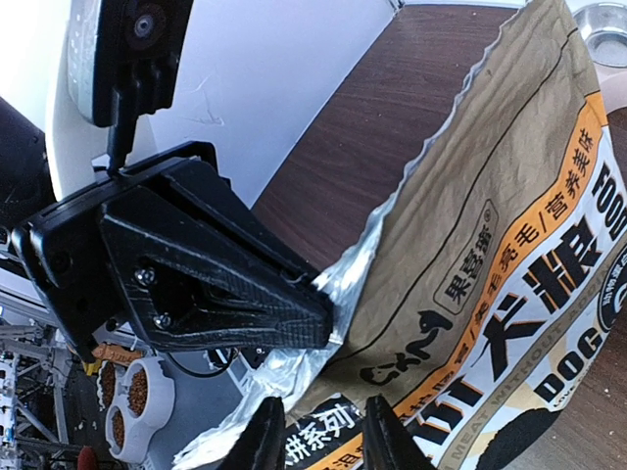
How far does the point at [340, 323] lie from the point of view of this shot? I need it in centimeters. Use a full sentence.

The distance from the camera to the point at [340, 323] comes out to 9.5 cm.

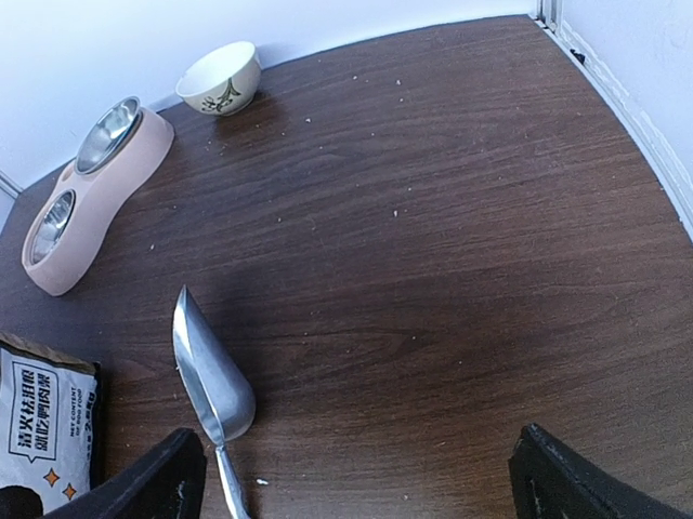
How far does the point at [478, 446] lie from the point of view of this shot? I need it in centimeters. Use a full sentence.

The distance from the camera to the point at [478, 446] comes out to 20.0 cm.

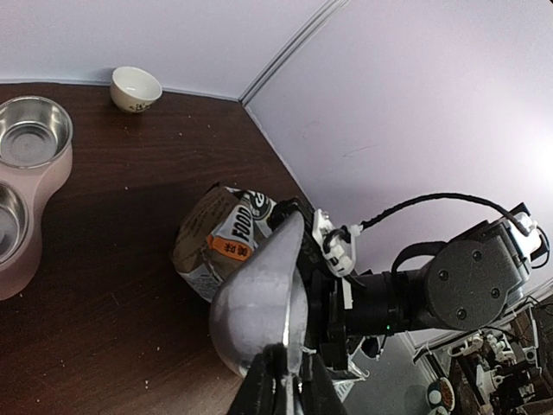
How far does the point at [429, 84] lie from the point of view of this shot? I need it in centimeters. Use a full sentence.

The distance from the camera to the point at [429, 84] comes out to 65.6 cm.

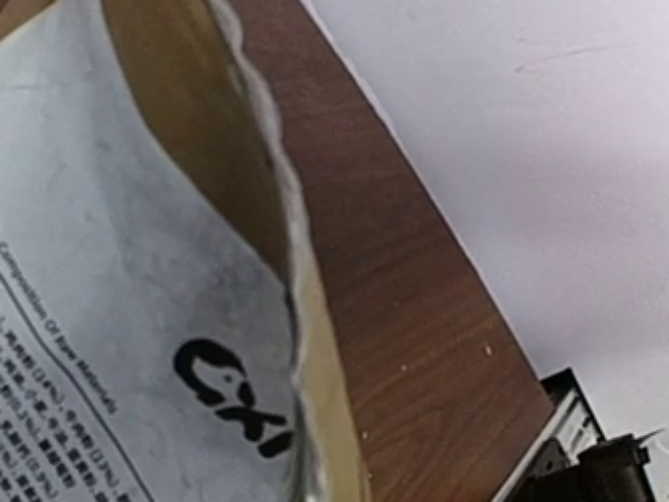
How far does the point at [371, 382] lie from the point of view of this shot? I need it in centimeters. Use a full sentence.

The distance from the camera to the point at [371, 382] comes out to 52.9 cm.

